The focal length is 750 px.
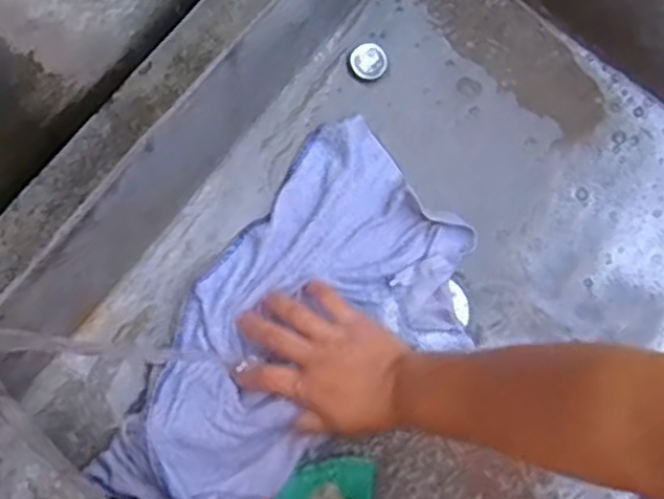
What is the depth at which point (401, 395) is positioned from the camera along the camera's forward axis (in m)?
0.540

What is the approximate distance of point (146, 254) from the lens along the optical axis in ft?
2.123

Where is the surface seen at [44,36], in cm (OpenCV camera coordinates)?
(-14.9, -11.0, 37.7)

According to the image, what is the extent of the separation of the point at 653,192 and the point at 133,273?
470 mm

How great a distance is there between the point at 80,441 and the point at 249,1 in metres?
0.385

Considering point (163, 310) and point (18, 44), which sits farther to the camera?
point (163, 310)

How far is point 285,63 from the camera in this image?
650 millimetres

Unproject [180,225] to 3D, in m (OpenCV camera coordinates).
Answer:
(-0.132, -0.022, 0.651)

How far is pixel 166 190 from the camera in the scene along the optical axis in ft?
2.092

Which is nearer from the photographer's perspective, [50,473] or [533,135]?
[50,473]

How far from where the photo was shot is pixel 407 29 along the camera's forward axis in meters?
0.684

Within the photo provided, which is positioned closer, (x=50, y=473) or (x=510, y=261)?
(x=50, y=473)

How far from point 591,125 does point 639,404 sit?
379 millimetres

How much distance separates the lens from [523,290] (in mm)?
676

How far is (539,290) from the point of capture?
67.7cm

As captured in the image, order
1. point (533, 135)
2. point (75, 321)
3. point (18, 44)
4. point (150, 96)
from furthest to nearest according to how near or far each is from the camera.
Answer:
point (533, 135) → point (75, 321) → point (150, 96) → point (18, 44)

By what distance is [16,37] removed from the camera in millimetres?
358

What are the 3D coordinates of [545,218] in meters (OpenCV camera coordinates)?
(0.192, -0.029, 0.681)

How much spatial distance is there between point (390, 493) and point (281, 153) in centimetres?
30.3

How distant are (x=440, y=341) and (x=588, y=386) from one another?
0.854 feet

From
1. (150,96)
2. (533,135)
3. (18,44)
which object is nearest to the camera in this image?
(18,44)

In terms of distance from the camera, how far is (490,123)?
0.682 m

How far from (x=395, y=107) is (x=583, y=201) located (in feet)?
0.626
